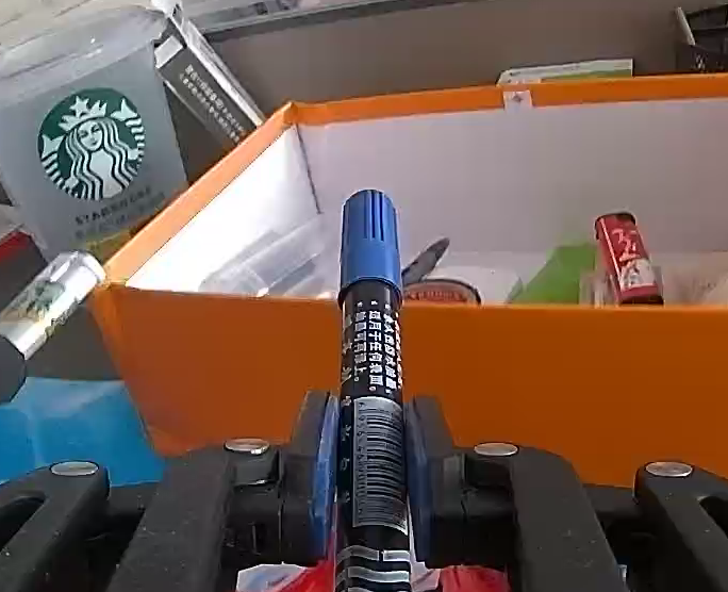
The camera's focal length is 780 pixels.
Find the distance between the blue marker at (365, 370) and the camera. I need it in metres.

0.137 metres

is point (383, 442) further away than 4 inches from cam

Yes

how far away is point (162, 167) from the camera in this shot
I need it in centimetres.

51.4 centimetres

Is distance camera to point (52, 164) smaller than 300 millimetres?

No

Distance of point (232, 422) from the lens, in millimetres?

334 millimetres

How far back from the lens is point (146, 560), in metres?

0.071 metres

